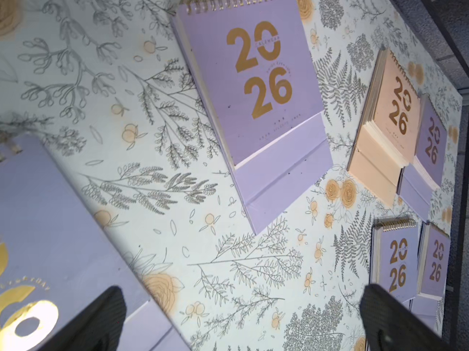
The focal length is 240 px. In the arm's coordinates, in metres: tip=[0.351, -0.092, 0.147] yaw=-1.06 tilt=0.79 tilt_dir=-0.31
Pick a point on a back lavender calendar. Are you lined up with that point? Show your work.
Back lavender calendar: at (0, 245)
Where the gripper would land if lowered vertically: (145, 228)
Error right in the image ≈ -0.086 m
Error up in the image ≈ 0.002 m
Image right, in the arm's axes = (cos(yaw), sin(yaw)) = (cos(-1.06), sin(-1.06)) = (0.489, -0.872)
Image up, in the arm's axes = (-sin(yaw), cos(yaw)) = (0.872, 0.489)
Move = error right * image right + error up * image up = -0.086 * (0.489, -0.872) + 0.002 * (0.872, 0.489) = (-0.040, 0.076) m
New position = tip + move = (0.351, -0.092) + (-0.040, 0.076) = (0.311, -0.016) m
Distance to move = sqrt((-0.040)^2 + 0.076^2) = 0.086 m
Lined up (within 0.02 m)? 0.086 >= 0.02, so no
